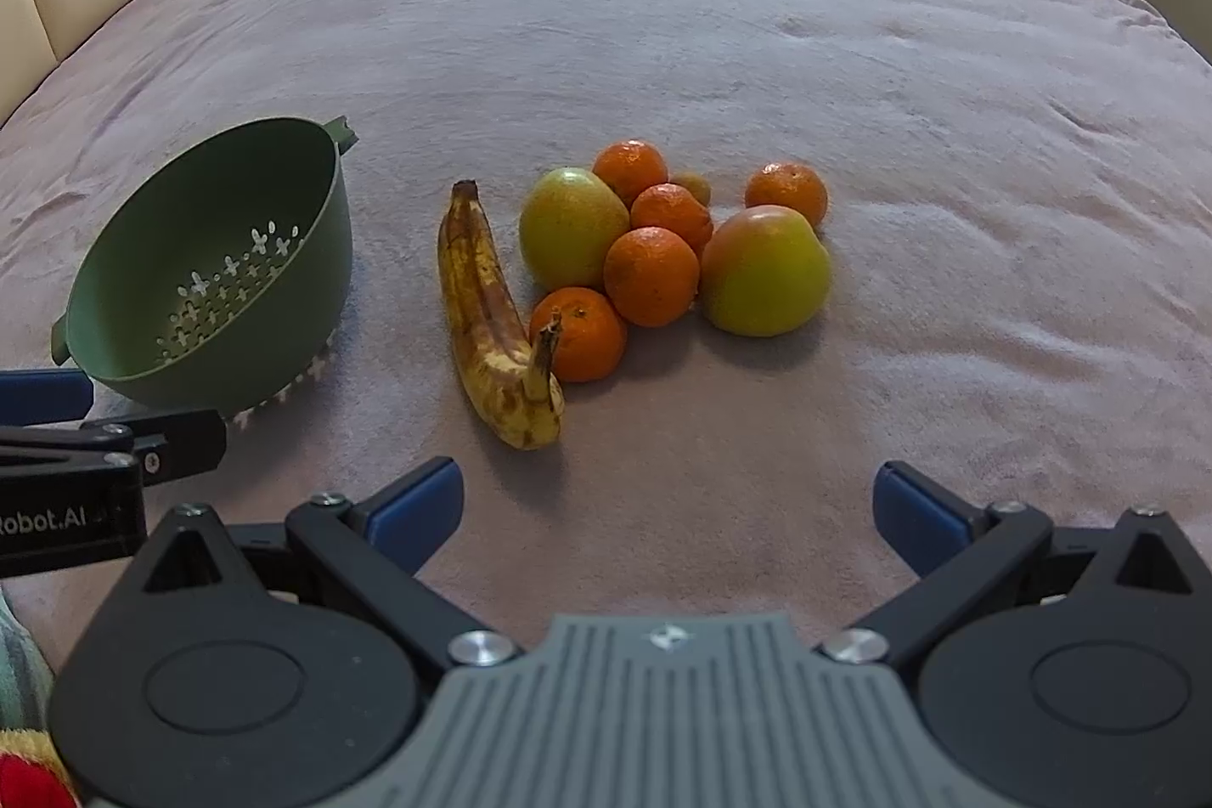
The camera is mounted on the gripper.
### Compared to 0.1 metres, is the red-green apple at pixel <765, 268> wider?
no

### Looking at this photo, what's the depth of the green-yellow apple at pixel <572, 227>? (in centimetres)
31.2 centimetres

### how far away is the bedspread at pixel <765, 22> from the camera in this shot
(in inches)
21.3 inches

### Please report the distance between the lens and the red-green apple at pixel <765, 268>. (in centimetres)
29.1 centimetres

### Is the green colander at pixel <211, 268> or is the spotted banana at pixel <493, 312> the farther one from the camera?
the green colander

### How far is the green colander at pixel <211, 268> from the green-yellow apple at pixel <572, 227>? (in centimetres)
26.7 centimetres

